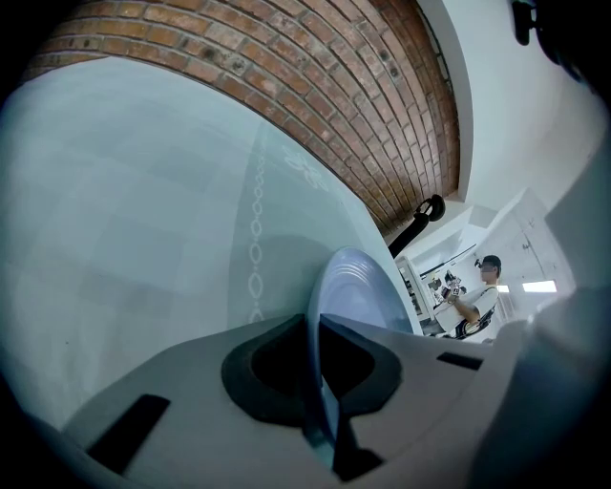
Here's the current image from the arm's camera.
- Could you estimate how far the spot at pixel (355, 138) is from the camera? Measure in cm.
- About 48.4 centimetres.
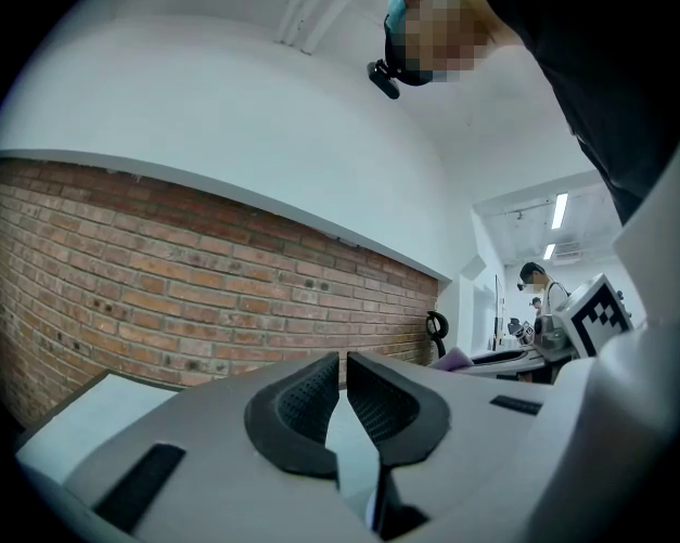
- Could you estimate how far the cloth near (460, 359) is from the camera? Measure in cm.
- About 13.9 centimetres.
